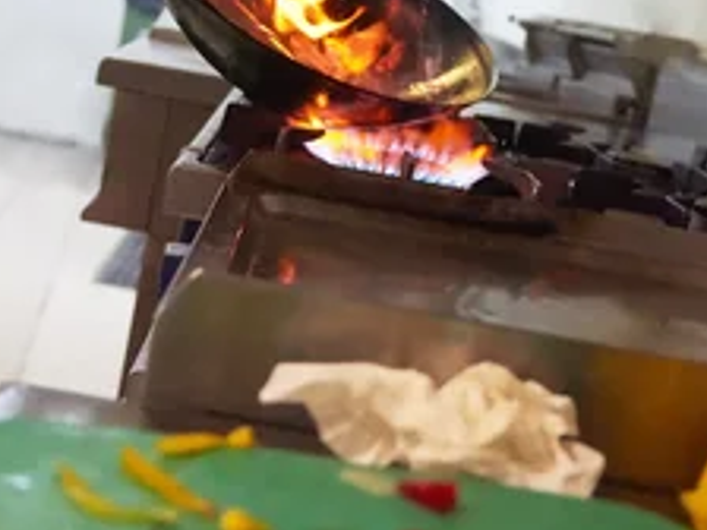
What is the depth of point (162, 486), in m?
0.539
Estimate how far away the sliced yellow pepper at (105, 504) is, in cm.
51.7
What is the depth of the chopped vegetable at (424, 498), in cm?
56.6
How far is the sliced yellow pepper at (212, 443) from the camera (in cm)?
57.9
